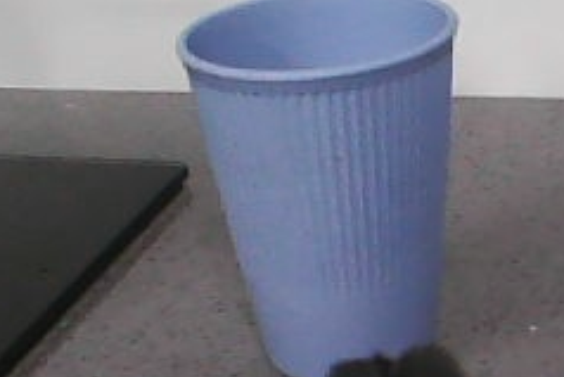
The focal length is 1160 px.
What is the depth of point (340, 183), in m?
0.319
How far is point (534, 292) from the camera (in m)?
0.404
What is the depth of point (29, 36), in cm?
62.9
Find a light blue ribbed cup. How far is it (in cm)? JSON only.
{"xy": [323, 88], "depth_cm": 30.5}
